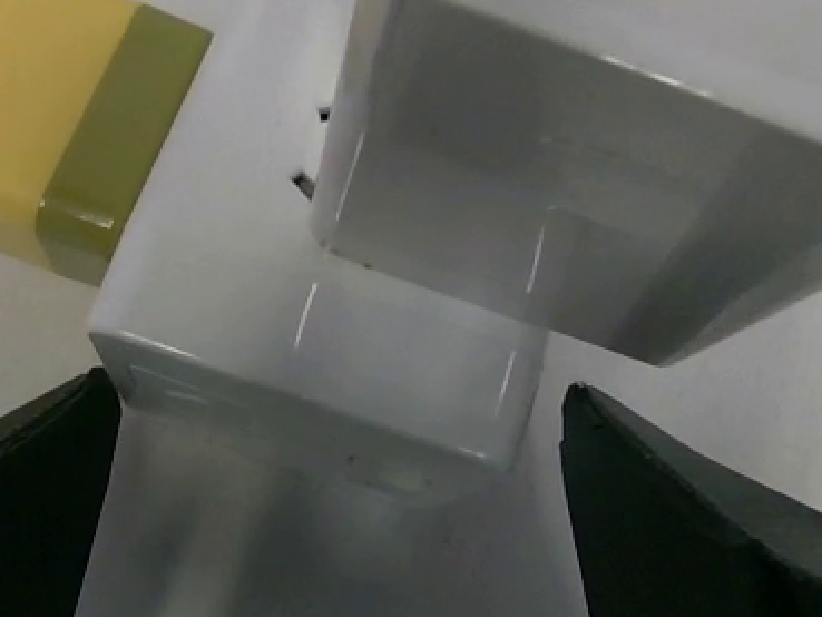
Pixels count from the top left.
Supposing the image were spun a quarter turn four times, would the yellow plug block near <10, 114> lie to the left or right of the white plug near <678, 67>?
(A) left
(B) right
A

Which would a lidar pulse from the camera bounce back from sooner: the white plug or the yellow plug block near <10, 114>?
(A) the yellow plug block
(B) the white plug
B

Does the left side of the frame lie nearer to the white plug than the right side does?
(A) yes
(B) no
B

If the gripper is at the image centre, which way, right or left, must it move in the image to get away from the yellow plug block near <10, 114>?
(A) right
(B) left
A

